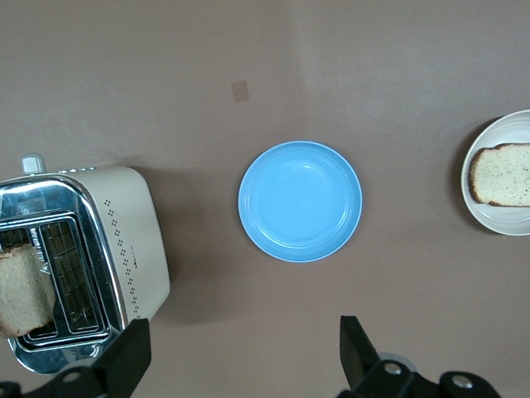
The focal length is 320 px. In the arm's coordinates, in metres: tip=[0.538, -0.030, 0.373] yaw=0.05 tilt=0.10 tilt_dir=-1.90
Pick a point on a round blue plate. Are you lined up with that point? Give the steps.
Round blue plate: pixel (300, 202)
Where the gripper would land: (269, 198)
Offset right in the picture ≈ 0.050 m
Offset up in the picture ≈ -0.006 m
Picture right, in the arm's axes = (cos(yaw), sin(yaw)) = (cos(0.05), sin(0.05)) = (0.999, 0.050)
Picture up, in the arm's axes = (-sin(yaw), cos(yaw)) = (-0.050, 0.999)
Move = offset right × picture right + offset up × picture up = 0.050 × (0.999, 0.050) + (-0.006) × (-0.050, 0.999) = (0.050, -0.003) m
Goal = tip + move = (0.538, -0.030) + (0.050, -0.003) = (0.588, -0.033) m
Length of the move = √(0.050² + (-0.003)²) = 0.050 m
Lined up (within 0.02 m)? 0.050 ≥ 0.02, so no
